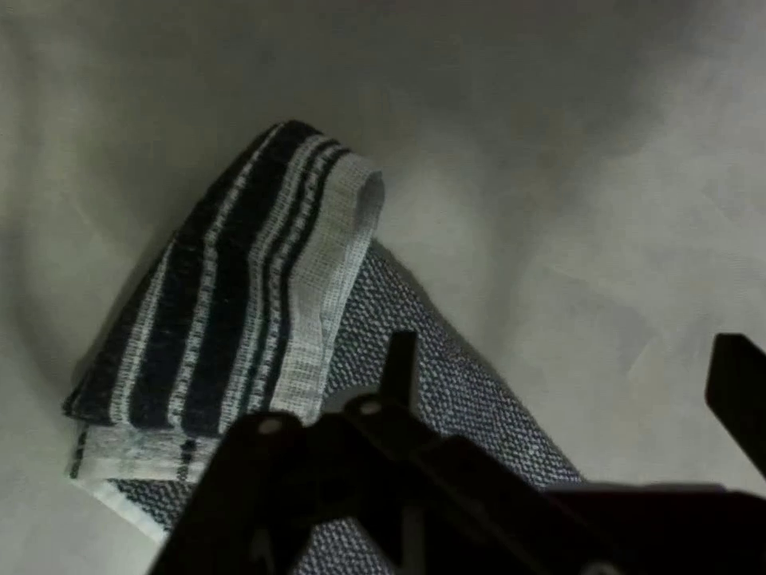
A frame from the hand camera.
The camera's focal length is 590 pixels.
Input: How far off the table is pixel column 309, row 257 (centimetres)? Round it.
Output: About 4 cm.
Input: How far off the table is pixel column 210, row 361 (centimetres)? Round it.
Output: About 3 cm.
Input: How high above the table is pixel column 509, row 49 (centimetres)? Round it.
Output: About 0 cm.
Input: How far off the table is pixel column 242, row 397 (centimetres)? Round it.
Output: About 4 cm.
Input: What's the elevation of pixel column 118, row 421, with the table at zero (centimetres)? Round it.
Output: About 2 cm.
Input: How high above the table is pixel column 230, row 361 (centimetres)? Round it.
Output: About 4 cm.
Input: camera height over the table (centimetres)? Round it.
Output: About 28 cm.
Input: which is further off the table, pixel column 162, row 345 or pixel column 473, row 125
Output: Pixel column 162, row 345.
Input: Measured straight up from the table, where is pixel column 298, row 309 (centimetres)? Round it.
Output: About 4 cm.
